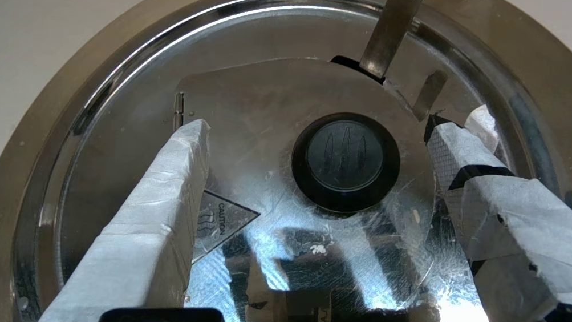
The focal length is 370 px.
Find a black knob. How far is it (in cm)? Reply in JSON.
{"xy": [345, 160], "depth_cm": 14.8}
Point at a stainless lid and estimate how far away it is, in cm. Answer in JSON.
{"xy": [265, 92], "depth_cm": 17.3}
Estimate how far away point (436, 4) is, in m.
0.182
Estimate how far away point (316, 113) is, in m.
0.166
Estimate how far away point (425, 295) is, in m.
0.132
